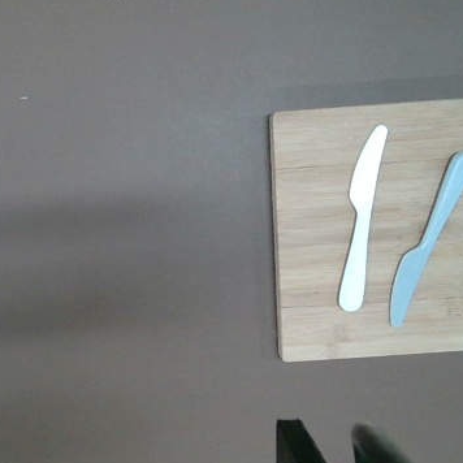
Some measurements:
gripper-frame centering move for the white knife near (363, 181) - right: 20 cm and up: 8 cm
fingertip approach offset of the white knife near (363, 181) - 31 cm
